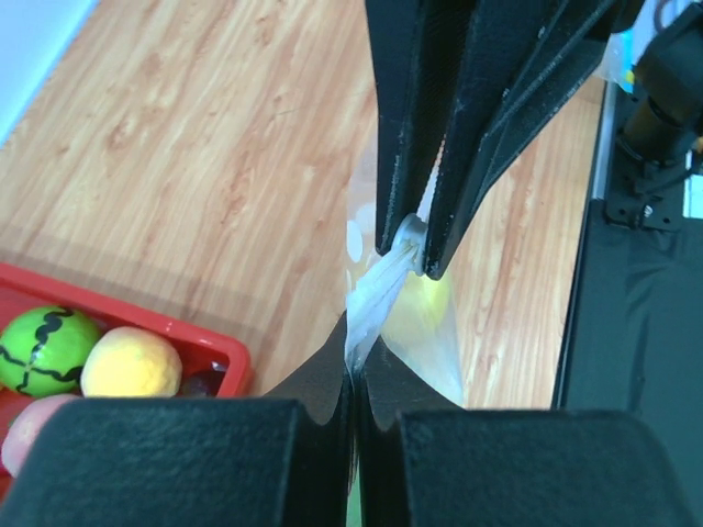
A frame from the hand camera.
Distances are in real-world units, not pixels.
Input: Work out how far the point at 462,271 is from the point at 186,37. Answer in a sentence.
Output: I'd say 19.3 inches.
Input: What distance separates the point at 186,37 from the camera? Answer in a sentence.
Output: The depth is 22.8 inches.
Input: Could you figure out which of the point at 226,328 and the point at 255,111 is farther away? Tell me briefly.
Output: Farther: the point at 255,111
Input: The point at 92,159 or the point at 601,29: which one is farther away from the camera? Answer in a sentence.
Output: The point at 92,159 lies farther out.
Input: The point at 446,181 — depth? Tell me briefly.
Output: Maybe 3.7 inches.
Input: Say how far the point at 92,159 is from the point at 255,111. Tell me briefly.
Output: Around 8.3 inches.
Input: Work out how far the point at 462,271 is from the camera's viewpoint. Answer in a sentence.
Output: I'd say 16.8 inches.
